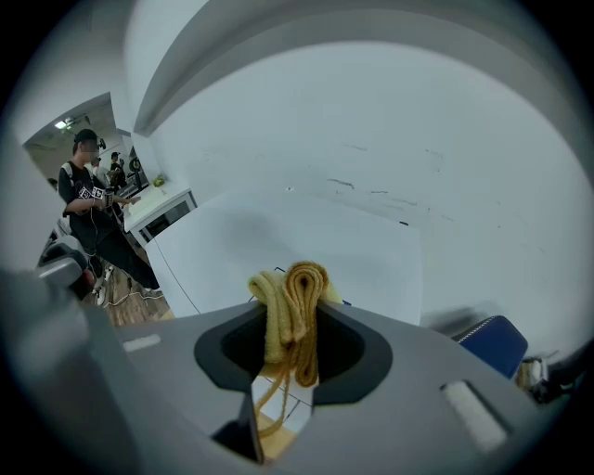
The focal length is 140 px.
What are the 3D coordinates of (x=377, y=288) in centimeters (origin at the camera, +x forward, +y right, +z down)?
(13.6, 8.8, 6.1)

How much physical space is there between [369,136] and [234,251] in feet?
1.147

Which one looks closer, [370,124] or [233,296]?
[233,296]

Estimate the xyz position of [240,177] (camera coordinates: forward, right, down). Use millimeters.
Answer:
(552, -240, -239)

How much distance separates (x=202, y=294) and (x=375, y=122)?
16.50 inches

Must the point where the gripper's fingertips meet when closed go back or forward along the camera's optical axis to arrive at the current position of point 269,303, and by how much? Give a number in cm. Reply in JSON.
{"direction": "back", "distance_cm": 1.9}

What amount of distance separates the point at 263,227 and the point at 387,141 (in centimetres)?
31.2

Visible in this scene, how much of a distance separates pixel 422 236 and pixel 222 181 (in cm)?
84.0

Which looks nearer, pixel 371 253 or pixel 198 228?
pixel 371 253

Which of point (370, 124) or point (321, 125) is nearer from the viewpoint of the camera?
point (370, 124)

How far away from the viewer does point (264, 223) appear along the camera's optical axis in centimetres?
22.7

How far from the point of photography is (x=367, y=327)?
0.063m

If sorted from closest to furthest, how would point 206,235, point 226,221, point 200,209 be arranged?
1. point 206,235
2. point 226,221
3. point 200,209

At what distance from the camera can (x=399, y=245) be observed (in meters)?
0.178

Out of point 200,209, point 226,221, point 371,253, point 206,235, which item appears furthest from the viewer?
point 200,209

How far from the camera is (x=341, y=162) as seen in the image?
0.323m

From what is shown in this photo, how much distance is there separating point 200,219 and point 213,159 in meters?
0.517

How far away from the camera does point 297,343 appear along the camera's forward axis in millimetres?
79

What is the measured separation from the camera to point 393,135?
0.739ft

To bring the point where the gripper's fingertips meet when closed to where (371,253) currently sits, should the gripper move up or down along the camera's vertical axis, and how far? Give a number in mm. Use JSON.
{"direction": "up", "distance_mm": 26}

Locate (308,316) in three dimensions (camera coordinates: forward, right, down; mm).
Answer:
(90, 8, 59)

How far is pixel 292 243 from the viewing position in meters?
0.190

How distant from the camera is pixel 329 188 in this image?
0.381 m

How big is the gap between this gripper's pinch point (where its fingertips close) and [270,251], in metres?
0.084

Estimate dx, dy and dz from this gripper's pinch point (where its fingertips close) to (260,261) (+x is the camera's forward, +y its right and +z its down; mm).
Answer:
(63, -39, -19)

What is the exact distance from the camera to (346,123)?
10.23 inches

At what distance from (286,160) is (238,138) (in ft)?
0.743
